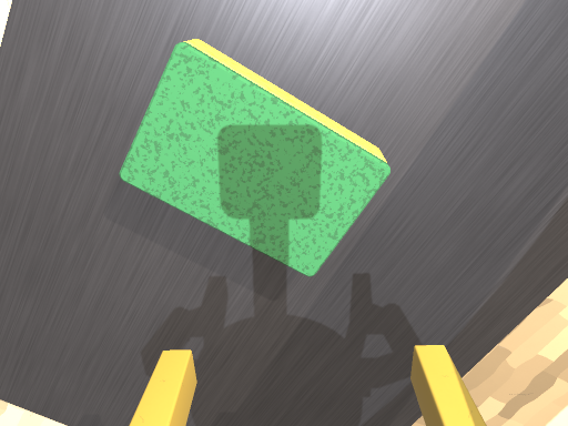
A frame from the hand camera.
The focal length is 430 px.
Along the camera's viewing axis, the sponge at pixel (251, 159) is 184 millimetres out.
The difference in camera distance, point (242, 257) minus point (423, 138), is 33 millimetres.
In this photo, of point (110, 284) and point (166, 181), the more distant one is point (110, 284).
